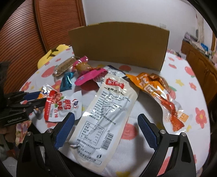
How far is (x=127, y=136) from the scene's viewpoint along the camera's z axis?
10.6cm

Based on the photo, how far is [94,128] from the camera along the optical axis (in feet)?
0.34

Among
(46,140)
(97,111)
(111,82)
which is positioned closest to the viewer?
(46,140)

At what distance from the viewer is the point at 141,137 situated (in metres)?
0.10

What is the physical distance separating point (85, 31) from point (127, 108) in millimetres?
231

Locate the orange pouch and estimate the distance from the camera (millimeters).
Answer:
(160, 92), 136 millimeters

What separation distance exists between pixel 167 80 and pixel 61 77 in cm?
30.6

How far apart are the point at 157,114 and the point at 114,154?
96 millimetres

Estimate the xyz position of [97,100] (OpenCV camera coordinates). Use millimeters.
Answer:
(-15, 17, 140)

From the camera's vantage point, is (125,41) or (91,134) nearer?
(91,134)

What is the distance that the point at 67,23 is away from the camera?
0.73 meters

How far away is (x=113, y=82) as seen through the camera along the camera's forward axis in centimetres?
16.3

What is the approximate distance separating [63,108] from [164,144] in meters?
0.16

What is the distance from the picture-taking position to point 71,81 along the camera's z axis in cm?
20.9

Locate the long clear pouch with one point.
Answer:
[108, 108]

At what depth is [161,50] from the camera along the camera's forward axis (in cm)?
15.7

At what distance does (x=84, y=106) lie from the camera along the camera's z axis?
15.2 centimetres

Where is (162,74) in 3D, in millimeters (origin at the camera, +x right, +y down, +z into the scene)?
(159, -45, 195)

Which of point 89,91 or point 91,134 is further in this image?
point 89,91
